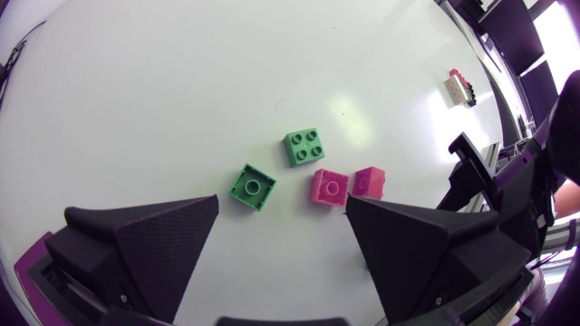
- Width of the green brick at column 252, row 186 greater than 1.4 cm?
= yes
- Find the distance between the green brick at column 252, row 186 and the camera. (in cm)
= 17.9
